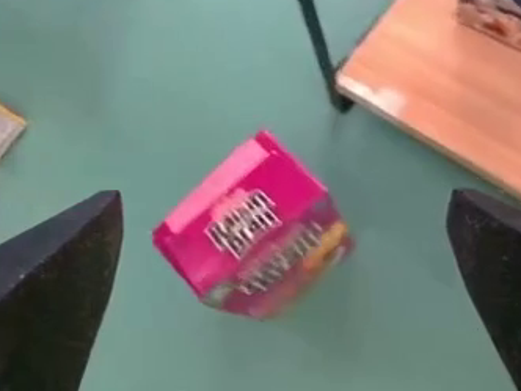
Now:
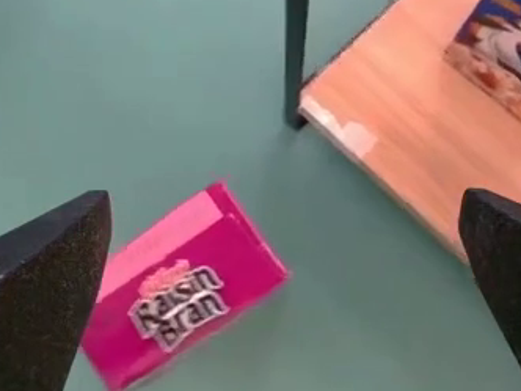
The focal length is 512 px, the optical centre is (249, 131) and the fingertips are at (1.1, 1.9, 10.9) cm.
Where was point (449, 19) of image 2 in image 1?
out of view
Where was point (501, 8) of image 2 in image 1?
out of view
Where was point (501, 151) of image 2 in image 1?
out of view
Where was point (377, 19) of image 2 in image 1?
[393, 3]
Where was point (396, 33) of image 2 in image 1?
[411, 10]
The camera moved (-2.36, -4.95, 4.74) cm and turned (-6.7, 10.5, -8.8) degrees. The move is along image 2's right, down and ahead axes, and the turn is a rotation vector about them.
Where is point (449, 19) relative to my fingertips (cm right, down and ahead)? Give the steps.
Match in image 1: out of view, so can't triangulate
Estimated depth ≈ 28.2 cm
Right of the camera = (x - centre x) · depth / focal length = (449 - 249) · 28.2 / 512 = 11.0 cm
Down from the camera = (y - centre y) · depth / focal length = (19 - 131) · 28.2 / 512 = -6.2 cm
Offset = (right, down, depth) - fingertips = (11.0, -6.2, 28.2) - (1.1, 1.9, 10.9) = (9.9, -8.1, 17.3) cm
Would closing now pinch that exact spot? no
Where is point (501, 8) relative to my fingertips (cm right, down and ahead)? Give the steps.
Match in image 1: out of view, so can't triangulate
Estimated depth ≈ 21.6 cm
Right of the camera = (x - centre x) · depth / focal length = (501 - 249) · 21.6 / 512 = 10.6 cm
Down from the camera = (y - centre y) · depth / focal length = (8 - 131) · 21.6 / 512 = -5.2 cm
Offset = (right, down, depth) - fingertips = (10.6, -5.2, 21.6) - (1.1, 1.9, 10.9) = (9.5, -7.1, 10.7) cm
Would closing now pinch that exact spot? no
